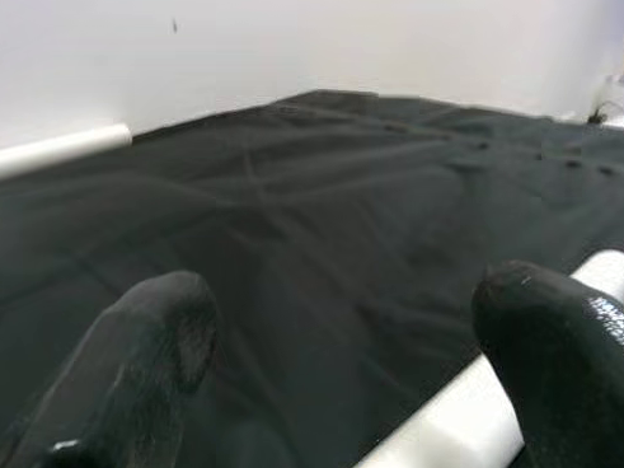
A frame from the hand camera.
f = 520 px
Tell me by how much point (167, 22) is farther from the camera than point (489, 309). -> 44.7 centimetres
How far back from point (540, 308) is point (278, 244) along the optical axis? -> 22.6 centimetres
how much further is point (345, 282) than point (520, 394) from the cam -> 17.5 centimetres
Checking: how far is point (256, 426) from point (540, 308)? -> 12.2 centimetres
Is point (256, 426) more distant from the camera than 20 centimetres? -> no
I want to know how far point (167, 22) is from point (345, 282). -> 40.7 centimetres
